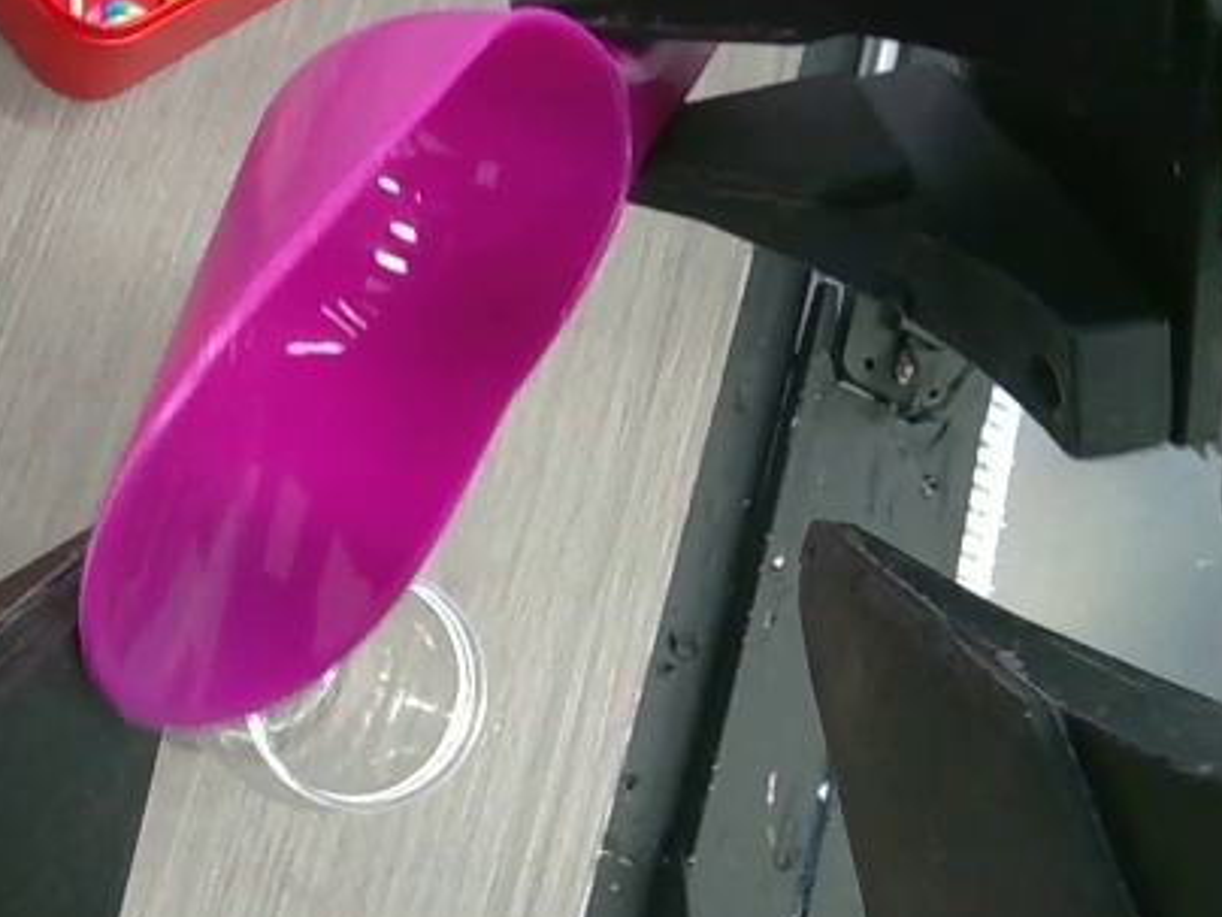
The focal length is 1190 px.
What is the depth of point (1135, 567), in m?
0.610
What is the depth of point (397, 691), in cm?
43.4
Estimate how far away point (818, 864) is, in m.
0.502
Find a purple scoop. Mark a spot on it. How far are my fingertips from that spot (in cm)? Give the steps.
Where the fingertips would meet: pixel (487, 530), depth ≈ 14.9 cm
Purple scoop: pixel (434, 180), depth ≈ 18.2 cm
Forward = object depth - fingertip depth = 18.2 - 14.9 = 3.3 cm
Right of the fingertips ≈ -0.9 cm
Down from the fingertips ≈ -5.0 cm
Straight-line distance = √(forward² + right² + down²) = √(3.3² + (-0.9)² + (-5.0)²) = 6.1 cm
